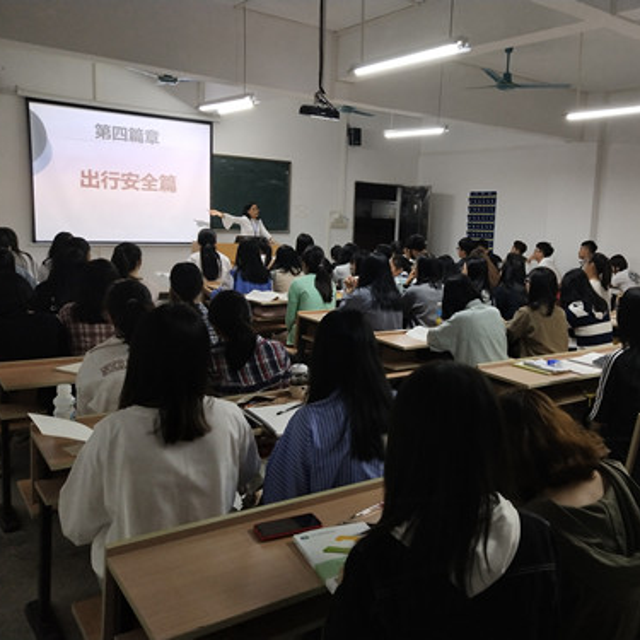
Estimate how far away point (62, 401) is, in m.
2.476
